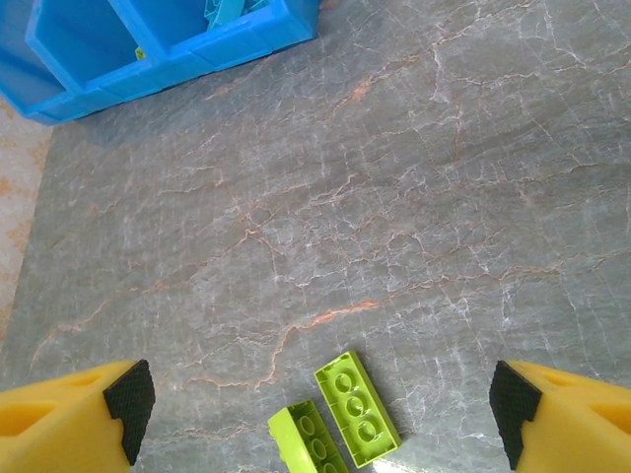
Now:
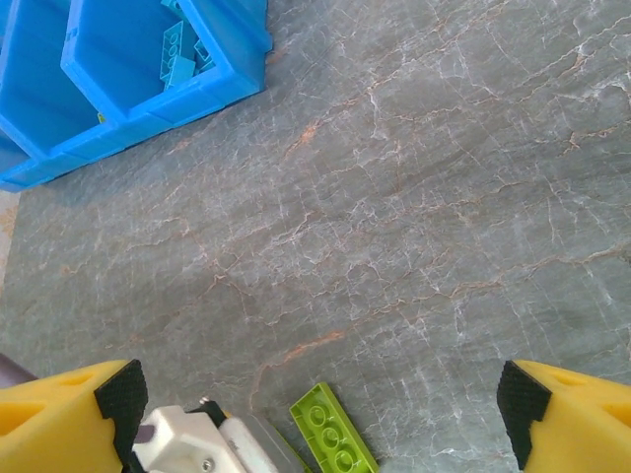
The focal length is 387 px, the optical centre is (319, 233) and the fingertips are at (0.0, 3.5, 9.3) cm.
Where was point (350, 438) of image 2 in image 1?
[375, 409]
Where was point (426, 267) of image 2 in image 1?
[476, 245]
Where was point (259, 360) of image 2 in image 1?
[286, 320]
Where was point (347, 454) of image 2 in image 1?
[370, 425]
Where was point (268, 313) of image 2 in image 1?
[299, 275]
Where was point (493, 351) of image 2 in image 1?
[541, 341]
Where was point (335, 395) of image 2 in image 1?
[363, 365]
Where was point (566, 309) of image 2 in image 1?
[629, 308]
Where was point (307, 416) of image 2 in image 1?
[331, 382]
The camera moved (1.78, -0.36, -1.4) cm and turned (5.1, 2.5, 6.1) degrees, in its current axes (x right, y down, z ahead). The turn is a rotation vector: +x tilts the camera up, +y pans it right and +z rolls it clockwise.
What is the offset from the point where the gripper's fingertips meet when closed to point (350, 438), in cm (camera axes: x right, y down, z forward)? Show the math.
Same point in image 1: (375, 409)
Lens distortion: small
Corrected for the turn = (375, 409) rotated by (-5.1, -2.5, -6.1) degrees = (381, 445)
Disparity in x = 381 - 350 = 31 px
Pixels from centre = 381 - 319 = 62 px
Depth = (focal length * move right - pixels from centre * move ahead) / disparity = (387 * 1.78 - 62 * (-1.4)) / 31 = (688.86 - (-86.8)) / 31 = 775.66 / 31 = 25.0 cm
Right of the camera ~ 2.0 cm
Down from the camera ~ 13.4 cm
Offset = (right, down, depth) - fingertips = (2.0, 13.4, 25.0) - (0.0, 3.5, 9.3) = (2.0, 9.9, 15.7) cm
If I closed now, would that point be between the fingertips? no
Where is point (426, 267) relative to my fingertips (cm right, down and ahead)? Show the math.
Same point in image 1: (476, 245)
Lens distortion: small
Corrected for the turn = (476, 245) rotated by (-5.1, -2.5, -6.1) degrees = (460, 263)
Disparity in x = 460 - 426 = 34 px
Pixels from centre = 460 - 319 = 141 px
Depth = (focal length * move right - pixels from centre * move ahead) / disparity = (387 * 1.78 - 141 * (-1.4)) / 34 = (688.86 - (-197.4)) / 34 = 886.26 / 34 = 26.1 cm
Right of the camera = (x - centre x) * depth / focal length = (426 - 319) * 26.1 / 387 = 7.2 cm
Down from the camera = (y - centre y) * depth / focal length = (267 - 233) * 26.1 / 387 = 2.3 cm
Offset = (right, down, depth) - fingertips = (7.2, 2.3, 26.1) - (0.0, 3.5, 9.3) = (7.2, -1.2, 16.8) cm
If I closed now, would that point be between the fingertips? no
